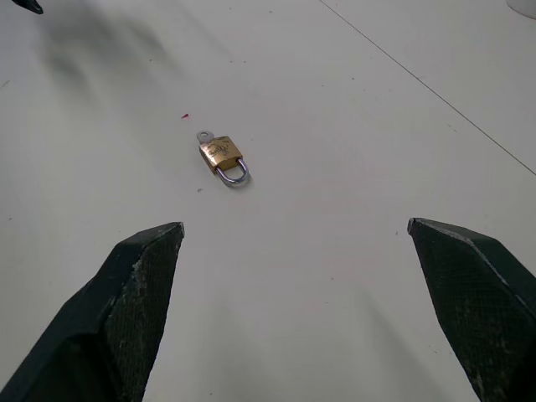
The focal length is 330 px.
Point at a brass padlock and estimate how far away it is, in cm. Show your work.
Pixel: (220, 152)
Opposite edges: (208, 166), (236, 147)
Apparent size = sqrt((236 - 208)^2 + (166 - 147)^2) = 34 px
True size ≈ 2.4 cm
Depth = focal length * true size / apparent size = 330 * 2.4 / 34 = 23.3 cm
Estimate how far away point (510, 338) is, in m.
0.06
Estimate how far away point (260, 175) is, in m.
0.23
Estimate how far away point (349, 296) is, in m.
0.17
